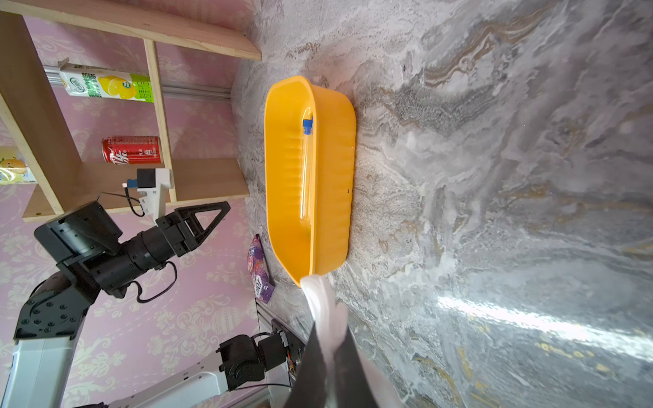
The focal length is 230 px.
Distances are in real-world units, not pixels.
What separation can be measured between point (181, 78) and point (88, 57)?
0.218 m

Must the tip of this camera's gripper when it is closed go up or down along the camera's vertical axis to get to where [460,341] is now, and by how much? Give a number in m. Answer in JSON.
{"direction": "down", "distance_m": 0.060}

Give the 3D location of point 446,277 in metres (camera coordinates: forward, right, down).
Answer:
(0.198, 0.103, 0.063)

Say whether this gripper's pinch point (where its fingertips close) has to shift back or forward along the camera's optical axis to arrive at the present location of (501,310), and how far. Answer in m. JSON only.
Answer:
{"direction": "forward", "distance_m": 0.069}

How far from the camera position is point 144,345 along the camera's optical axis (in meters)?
0.681

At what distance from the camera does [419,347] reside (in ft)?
0.753

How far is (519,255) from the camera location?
5.97 inches

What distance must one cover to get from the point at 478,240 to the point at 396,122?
4.77 inches

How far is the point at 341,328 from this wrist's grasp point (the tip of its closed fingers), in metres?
0.013

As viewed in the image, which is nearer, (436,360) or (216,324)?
(436,360)

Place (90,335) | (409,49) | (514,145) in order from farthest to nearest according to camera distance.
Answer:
(90,335)
(409,49)
(514,145)

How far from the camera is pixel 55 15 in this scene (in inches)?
13.72

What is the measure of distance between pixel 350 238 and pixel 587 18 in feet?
0.838

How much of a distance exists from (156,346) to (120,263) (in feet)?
1.703

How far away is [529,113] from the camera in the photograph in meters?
0.140

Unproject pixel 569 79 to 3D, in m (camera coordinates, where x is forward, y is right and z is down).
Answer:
(0.124, 0.132, -0.061)

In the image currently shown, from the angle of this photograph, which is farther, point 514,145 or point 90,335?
point 90,335

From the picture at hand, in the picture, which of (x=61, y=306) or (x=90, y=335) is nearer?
(x=61, y=306)

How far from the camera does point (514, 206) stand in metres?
0.151

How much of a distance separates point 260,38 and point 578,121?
57.3 cm

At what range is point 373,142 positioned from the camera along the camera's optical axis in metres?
0.254

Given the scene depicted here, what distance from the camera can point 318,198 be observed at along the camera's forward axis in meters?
0.249

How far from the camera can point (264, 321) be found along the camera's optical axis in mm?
764

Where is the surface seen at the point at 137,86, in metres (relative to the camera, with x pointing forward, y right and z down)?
(0.479, -0.398, -0.222)

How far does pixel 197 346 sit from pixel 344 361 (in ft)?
2.928

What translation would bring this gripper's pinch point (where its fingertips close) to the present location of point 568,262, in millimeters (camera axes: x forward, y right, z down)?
(37, 139, -17)

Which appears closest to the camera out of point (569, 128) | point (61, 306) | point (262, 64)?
point (569, 128)
